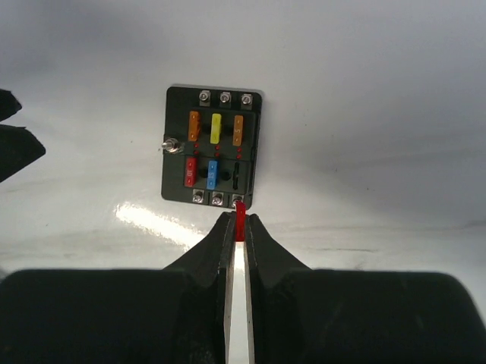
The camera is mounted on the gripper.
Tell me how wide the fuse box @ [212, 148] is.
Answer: About 68 millimetres across.
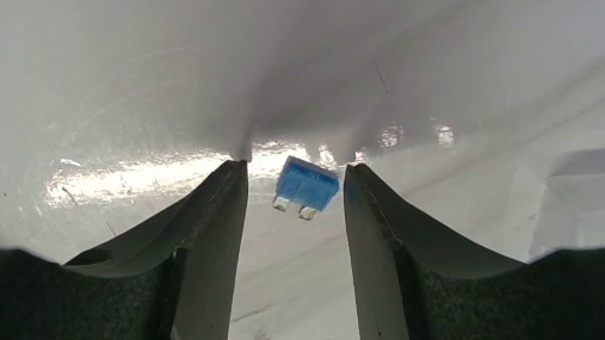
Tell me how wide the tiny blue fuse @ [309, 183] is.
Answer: About 20 millimetres across.
